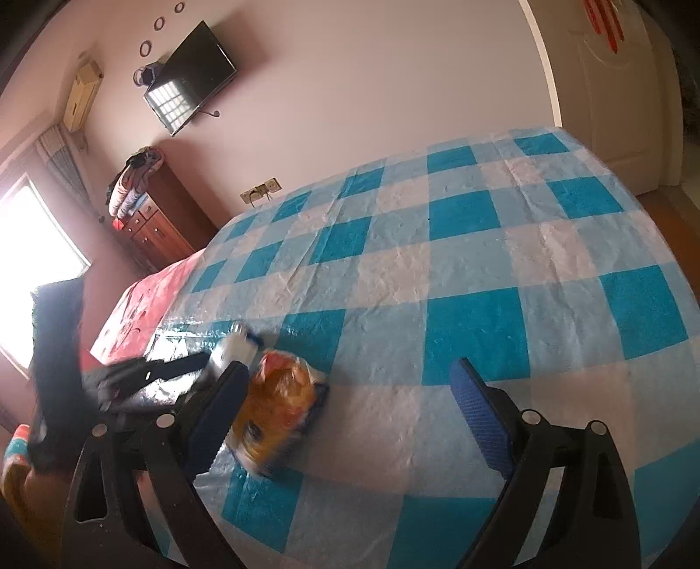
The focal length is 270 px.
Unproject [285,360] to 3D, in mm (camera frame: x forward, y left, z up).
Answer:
(157, 41, -43)

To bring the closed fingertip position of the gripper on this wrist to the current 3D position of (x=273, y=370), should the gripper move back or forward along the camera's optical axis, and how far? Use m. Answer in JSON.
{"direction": "forward", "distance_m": 0.025}

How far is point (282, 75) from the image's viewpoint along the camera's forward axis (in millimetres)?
997

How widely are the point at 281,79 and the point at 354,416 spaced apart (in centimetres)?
147.2

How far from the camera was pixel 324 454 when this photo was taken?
0.126 meters

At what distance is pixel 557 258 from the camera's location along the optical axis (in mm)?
134

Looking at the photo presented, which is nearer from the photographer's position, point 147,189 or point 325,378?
point 325,378

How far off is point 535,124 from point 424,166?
117.6cm

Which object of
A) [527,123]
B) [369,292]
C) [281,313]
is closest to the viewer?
[369,292]

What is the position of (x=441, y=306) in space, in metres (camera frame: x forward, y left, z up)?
(0.156, -0.053, -0.010)

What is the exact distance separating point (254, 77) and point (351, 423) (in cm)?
156.0

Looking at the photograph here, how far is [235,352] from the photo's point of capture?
0.583ft

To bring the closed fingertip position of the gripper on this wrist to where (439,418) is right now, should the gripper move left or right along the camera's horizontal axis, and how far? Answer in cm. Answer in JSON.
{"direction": "right", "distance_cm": 4.1}

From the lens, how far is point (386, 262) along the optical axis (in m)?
0.203

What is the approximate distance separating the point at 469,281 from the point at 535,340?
58 mm

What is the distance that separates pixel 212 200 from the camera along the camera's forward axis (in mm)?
1795

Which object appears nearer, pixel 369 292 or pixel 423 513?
pixel 423 513

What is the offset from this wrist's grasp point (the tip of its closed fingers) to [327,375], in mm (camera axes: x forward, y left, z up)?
(31, 17, -16)

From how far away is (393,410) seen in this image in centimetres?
12.8

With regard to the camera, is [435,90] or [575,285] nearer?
[575,285]

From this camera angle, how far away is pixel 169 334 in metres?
0.306

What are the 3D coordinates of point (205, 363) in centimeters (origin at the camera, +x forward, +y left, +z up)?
(20.2, 12.7, -6.3)

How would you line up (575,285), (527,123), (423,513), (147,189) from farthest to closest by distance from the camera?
(147,189) > (527,123) > (575,285) > (423,513)

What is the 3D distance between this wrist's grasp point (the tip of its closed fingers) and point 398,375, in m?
0.028

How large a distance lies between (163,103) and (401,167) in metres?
1.781

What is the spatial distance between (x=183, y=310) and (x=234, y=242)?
132 millimetres

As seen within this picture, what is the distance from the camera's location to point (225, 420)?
8.4 centimetres
